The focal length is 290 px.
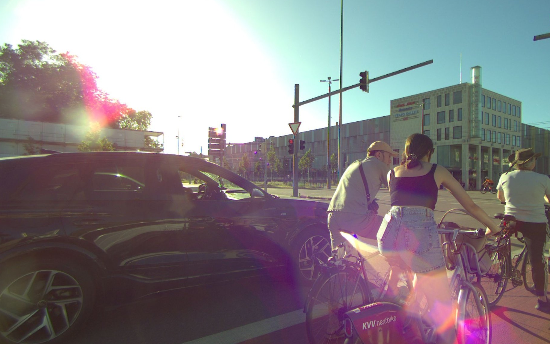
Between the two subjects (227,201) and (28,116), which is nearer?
(227,201)

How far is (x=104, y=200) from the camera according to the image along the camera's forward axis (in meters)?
2.83

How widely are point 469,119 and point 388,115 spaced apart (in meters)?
18.7

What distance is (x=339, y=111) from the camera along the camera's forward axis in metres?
19.9

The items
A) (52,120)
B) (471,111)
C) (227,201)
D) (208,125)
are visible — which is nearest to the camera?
(227,201)

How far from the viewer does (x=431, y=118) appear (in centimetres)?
6488

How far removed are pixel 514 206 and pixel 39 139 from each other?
49.7 metres

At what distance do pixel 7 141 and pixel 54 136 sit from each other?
486 cm

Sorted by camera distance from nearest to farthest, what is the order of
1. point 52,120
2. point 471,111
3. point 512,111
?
point 52,120 → point 471,111 → point 512,111

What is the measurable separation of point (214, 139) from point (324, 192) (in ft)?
103

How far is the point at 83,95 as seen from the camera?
4798 centimetres

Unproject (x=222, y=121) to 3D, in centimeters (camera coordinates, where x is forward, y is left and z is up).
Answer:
(3347, 594, 547)

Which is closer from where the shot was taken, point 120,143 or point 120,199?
point 120,199

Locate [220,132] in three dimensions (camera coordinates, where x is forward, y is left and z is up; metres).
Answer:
(33.00, 6.11, 4.18)

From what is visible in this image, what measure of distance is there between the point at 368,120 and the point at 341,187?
81.5 metres

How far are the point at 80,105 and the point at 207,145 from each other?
31.6 meters

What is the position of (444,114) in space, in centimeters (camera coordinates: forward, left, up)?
(6244, -3641, 1179)

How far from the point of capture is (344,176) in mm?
2603

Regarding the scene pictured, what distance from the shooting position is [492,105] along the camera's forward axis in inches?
2599

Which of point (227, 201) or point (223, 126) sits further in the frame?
point (223, 126)

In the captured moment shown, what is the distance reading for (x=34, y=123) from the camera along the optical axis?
130 feet

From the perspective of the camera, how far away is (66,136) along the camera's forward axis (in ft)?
136

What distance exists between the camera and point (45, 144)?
40240mm
